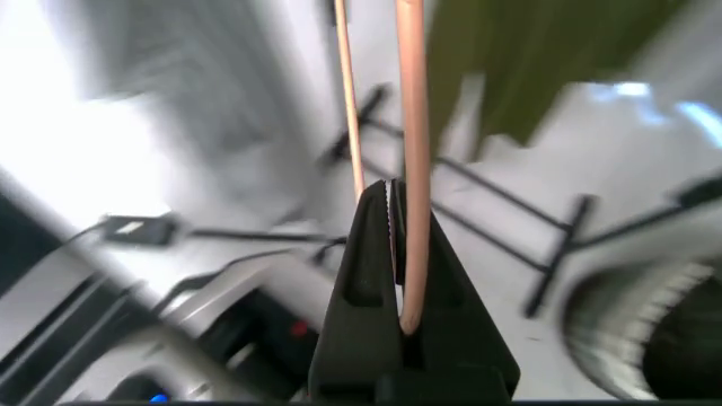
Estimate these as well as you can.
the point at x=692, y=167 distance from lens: 43 inches.
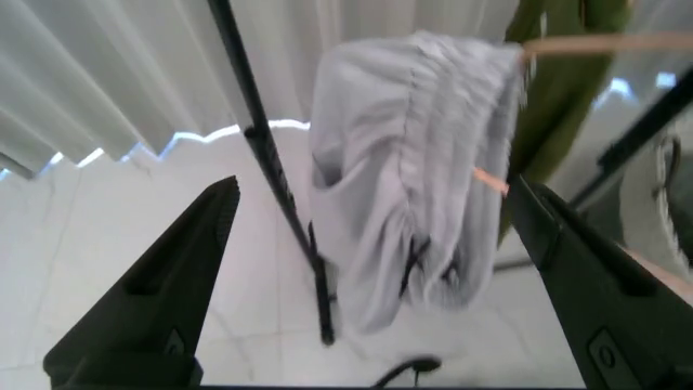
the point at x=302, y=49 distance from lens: 47 inches.
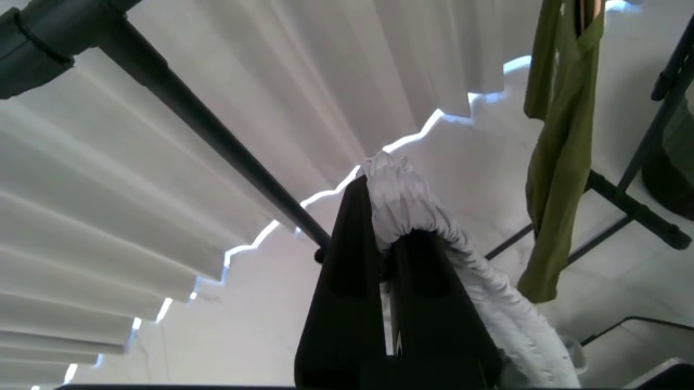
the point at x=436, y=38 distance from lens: 45 inches.
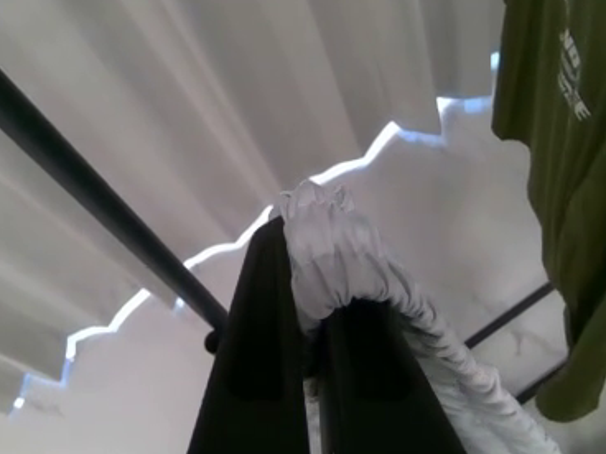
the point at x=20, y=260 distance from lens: 45 inches.
